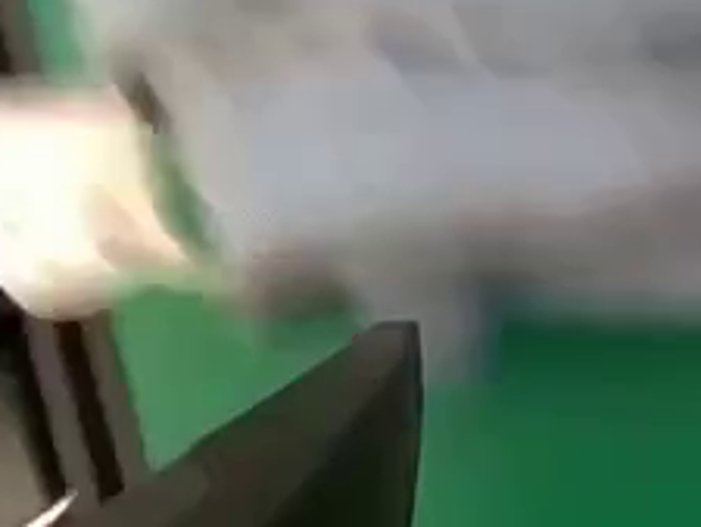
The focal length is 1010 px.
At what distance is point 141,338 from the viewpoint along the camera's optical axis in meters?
0.213

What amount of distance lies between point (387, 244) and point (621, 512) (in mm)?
70

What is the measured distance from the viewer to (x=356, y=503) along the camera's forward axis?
6.6 centimetres

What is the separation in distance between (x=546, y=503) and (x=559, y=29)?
8.9 centimetres

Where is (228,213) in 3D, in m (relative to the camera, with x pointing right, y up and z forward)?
(-0.018, 0.008, 0.168)

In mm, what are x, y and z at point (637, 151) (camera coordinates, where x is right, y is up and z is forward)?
(45, 17, 153)

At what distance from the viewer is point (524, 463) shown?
19.1 cm

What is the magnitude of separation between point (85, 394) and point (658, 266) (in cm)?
11.7

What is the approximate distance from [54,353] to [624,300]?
11.6cm

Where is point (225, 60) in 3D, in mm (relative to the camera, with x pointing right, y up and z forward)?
(-19, 33, 169)

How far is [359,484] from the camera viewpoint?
0.225 feet

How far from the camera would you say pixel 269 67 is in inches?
6.62

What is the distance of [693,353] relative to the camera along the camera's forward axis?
18.2 cm

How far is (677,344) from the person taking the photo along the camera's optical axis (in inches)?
7.19

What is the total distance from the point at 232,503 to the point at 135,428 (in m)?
0.150

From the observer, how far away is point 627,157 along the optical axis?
0.502ft

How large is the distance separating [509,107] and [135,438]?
104 mm

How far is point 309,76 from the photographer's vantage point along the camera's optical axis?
16.6 centimetres
